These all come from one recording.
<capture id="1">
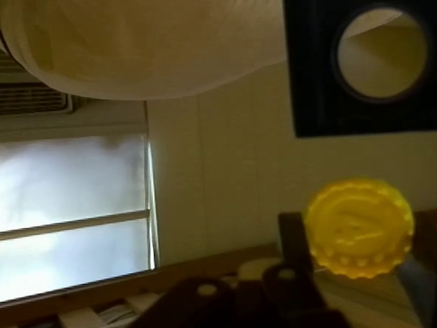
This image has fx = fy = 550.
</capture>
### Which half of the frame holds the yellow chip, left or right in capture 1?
Right.

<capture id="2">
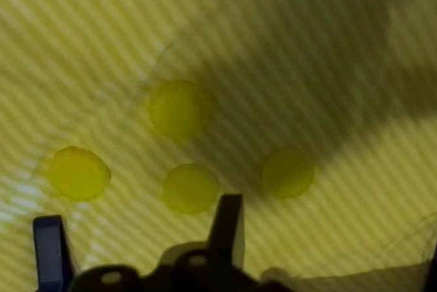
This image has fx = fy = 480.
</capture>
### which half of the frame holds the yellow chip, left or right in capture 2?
Left.

